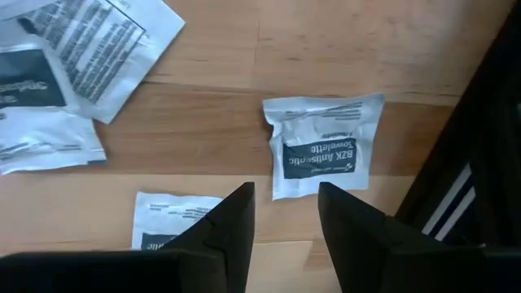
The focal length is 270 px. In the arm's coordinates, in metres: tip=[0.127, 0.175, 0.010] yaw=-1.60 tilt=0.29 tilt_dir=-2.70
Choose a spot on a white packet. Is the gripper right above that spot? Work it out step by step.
White packet: at (324, 126)
Going straight down, the gripper lands at: (281, 161)
Gap right in the image ≈ 0.018 m
Gap up in the image ≈ 0.019 m
Image right, in the arm's axes = (cos(yaw), sin(yaw)) = (cos(-1.60), sin(-1.60)) = (-0.029, -1.000)
Image up, in the arm's axes = (-sin(yaw), cos(yaw)) = (1.000, -0.029)
Move = gap right * image right + gap up * image up = 0.018 * (-0.029, -1.000) + 0.019 * (1.000, -0.029) = (0.018, -0.019) m
Target = tip + move = (0.127, 0.175) + (0.018, -0.019) = (0.145, 0.156) m
Distance to move = sqrt(0.018^2 + (-0.019)^2) = 0.026 m
Lined up (within 0.02 m)? 0.026 >= 0.02, so no
